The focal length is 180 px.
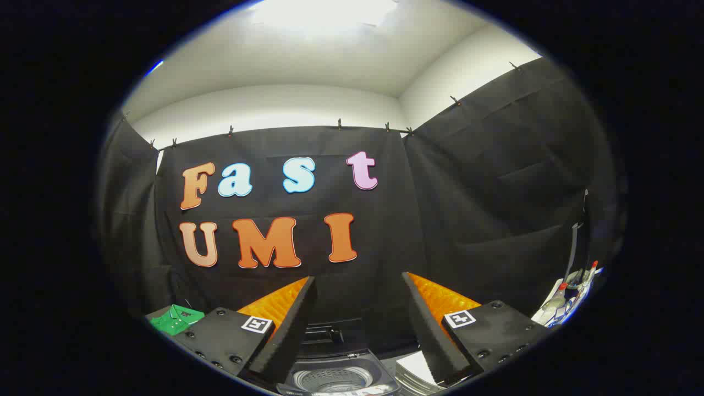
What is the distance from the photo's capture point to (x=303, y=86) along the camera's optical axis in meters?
1.426

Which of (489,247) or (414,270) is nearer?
(489,247)

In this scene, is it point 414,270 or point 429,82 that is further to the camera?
point 429,82

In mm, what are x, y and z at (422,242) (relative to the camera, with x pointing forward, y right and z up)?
(1117, 441, -324)

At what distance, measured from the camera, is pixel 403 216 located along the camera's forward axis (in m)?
1.131

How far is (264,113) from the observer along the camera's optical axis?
117.5cm

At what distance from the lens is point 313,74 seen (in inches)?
53.42

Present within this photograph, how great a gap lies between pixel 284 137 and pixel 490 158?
1.253m

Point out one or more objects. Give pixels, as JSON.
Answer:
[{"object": "green shirt", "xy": [176, 319]}]

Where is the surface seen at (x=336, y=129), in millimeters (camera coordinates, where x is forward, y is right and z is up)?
(1172, -149, 584)

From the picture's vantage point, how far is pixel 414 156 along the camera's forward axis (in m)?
1.281

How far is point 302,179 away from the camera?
38.98 inches

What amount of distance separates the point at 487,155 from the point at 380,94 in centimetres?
161.8

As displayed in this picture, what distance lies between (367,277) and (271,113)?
1.596m

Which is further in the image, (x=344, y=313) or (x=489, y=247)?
(x=344, y=313)

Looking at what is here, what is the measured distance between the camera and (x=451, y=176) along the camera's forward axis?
991 mm

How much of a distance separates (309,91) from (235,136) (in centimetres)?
99.3

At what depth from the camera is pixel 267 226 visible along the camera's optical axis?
2.837ft
